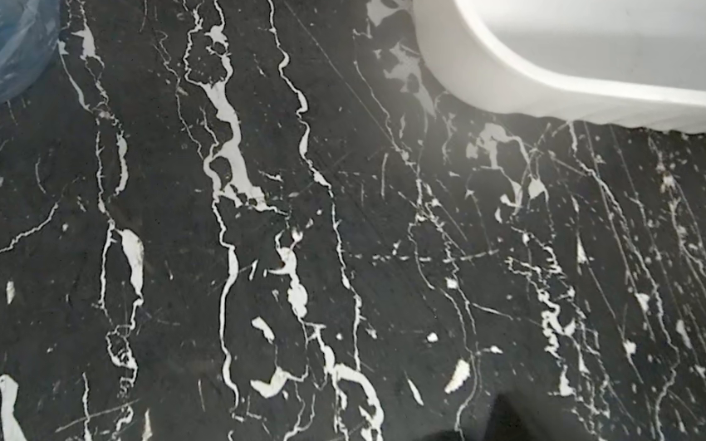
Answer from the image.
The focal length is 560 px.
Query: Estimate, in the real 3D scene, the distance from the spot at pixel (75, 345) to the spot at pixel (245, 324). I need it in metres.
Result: around 0.072m
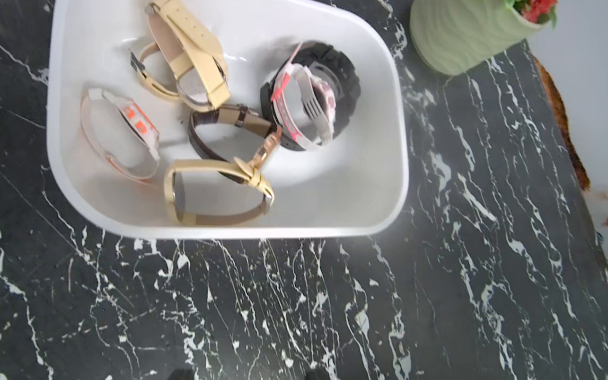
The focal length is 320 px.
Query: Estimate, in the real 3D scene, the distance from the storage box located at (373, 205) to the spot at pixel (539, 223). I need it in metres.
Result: around 0.303m
